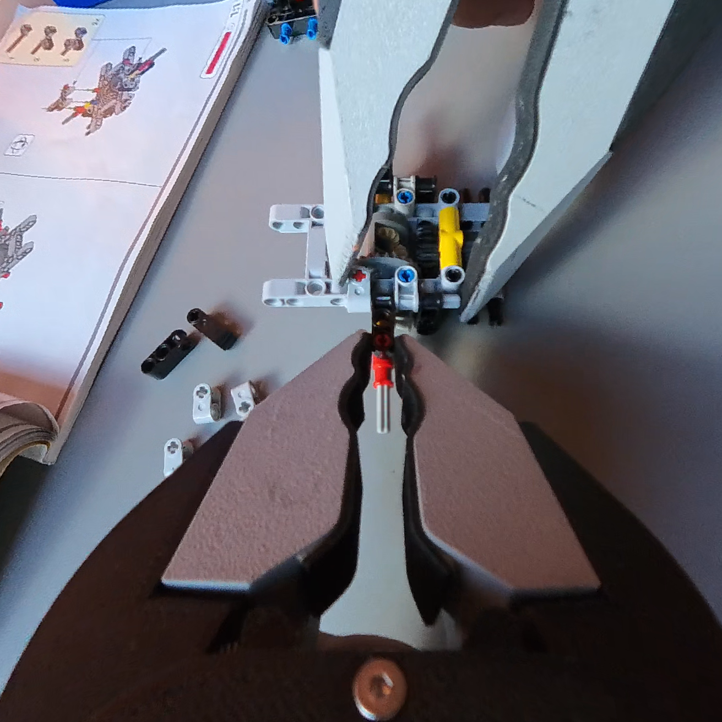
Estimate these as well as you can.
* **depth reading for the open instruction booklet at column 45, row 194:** 25.4 cm
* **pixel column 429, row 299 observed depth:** 15.1 cm
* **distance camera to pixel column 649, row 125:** 17.5 cm
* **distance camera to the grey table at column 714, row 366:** 13.8 cm
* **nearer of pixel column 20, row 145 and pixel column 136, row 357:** Pixel column 136, row 357
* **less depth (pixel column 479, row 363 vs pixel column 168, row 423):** Pixel column 479, row 363
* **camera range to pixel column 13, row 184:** 26.5 cm
